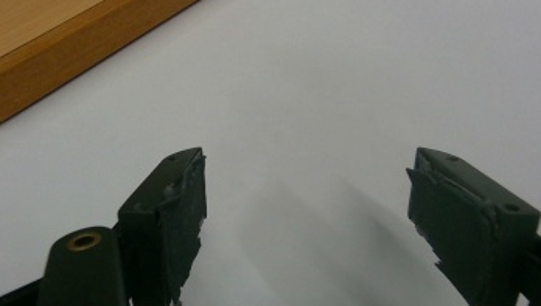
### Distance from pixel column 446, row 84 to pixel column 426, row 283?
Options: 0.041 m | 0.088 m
0.088 m

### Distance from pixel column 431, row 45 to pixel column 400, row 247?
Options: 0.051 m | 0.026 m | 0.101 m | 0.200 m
0.101 m

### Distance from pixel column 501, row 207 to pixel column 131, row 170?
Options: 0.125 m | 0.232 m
0.125 m

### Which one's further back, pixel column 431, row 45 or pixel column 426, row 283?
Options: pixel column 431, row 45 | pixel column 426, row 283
pixel column 431, row 45

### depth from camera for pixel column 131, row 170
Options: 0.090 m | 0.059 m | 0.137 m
0.137 m

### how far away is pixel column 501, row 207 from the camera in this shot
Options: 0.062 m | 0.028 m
0.062 m

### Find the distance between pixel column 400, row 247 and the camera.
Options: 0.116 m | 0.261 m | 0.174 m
0.116 m

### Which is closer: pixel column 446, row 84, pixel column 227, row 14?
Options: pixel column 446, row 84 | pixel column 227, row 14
pixel column 446, row 84

